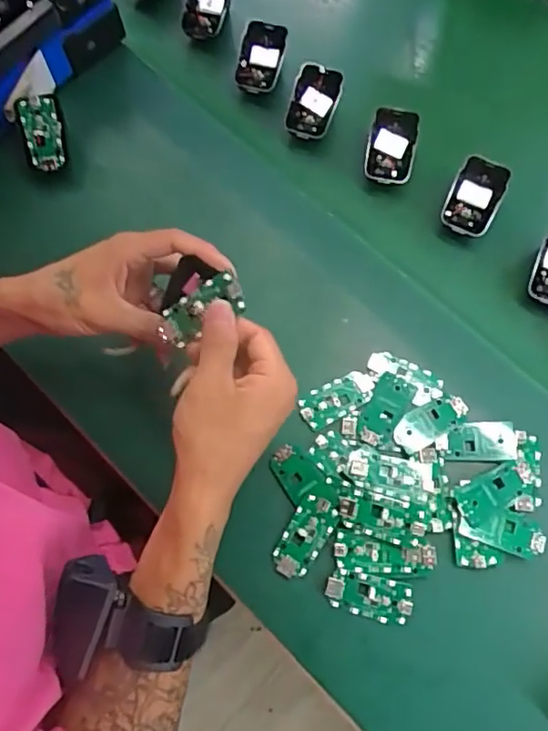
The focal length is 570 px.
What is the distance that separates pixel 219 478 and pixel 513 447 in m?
0.257

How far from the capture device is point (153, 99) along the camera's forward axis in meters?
0.592

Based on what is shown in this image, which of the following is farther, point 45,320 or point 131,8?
point 131,8

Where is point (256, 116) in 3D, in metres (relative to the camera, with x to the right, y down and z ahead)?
(-0.018, -0.255, 0.586)

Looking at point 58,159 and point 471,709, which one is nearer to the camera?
point 471,709

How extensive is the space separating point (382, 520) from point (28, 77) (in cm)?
52.6

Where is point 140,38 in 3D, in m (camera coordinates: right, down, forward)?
(-0.145, -0.355, 0.622)

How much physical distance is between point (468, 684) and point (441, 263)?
0.347m

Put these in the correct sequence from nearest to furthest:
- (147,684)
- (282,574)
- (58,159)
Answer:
(147,684), (282,574), (58,159)

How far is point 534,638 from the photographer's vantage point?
43.4 centimetres

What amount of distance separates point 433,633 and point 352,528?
0.098 meters

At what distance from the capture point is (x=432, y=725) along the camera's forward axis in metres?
0.417

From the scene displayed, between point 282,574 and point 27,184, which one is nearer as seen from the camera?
point 282,574

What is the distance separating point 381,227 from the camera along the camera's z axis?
54.1 cm

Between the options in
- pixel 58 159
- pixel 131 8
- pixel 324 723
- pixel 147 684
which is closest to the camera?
pixel 147 684

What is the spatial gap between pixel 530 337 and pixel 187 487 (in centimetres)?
33.3

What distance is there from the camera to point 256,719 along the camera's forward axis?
104.3 centimetres

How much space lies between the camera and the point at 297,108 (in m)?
0.562

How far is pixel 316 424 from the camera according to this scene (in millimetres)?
476

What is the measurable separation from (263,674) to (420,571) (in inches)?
29.79

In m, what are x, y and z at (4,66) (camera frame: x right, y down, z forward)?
(-0.260, -0.288, 0.552)

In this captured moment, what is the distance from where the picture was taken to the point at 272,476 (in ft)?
1.519

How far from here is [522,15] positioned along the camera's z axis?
2.191 feet
